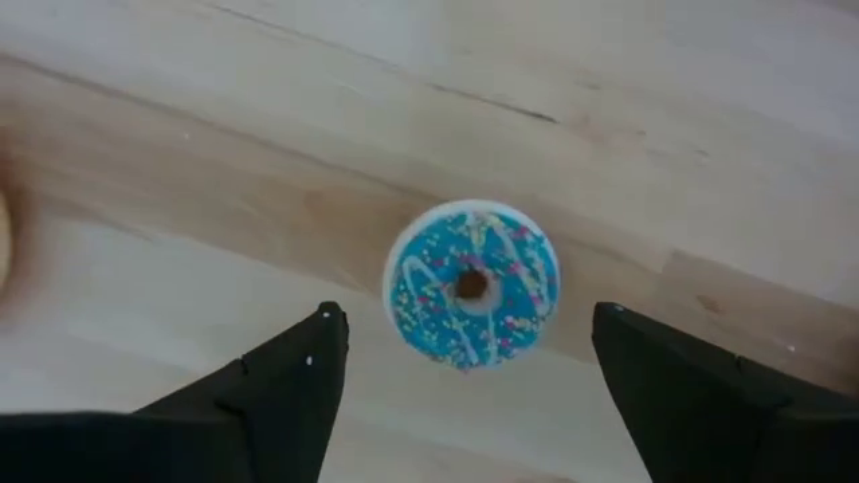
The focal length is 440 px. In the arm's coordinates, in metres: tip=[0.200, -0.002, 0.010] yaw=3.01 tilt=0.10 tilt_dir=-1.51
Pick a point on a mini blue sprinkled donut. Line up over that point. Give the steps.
Mini blue sprinkled donut: at (471, 285)
Going straight down, the gripper lands at: (469, 312)
Error right in the picture ≈ 0.001 m
Error up in the picture ≈ 0.007 m
Picture right, in the arm's axes = (cos(yaw), sin(yaw)) = (cos(3.01), sin(3.01)) = (-0.991, 0.131)
Picture up, in the arm's axes = (-sin(yaw), cos(yaw)) = (-0.131, -0.991)
Move = error right × picture right + error up × picture up = 0.001 × (-0.991, 0.131) + 0.007 × (-0.131, -0.991) = (-0.002, -0.007) m
Goal = tip + move = (0.200, -0.002) + (-0.002, -0.007) = (0.198, -0.009) m
Length of the move = √((-0.002)² + (-0.007)²) = 0.007 m
Lined up before moving (within 0.02 m)? 0.007 < 0.02, so yes
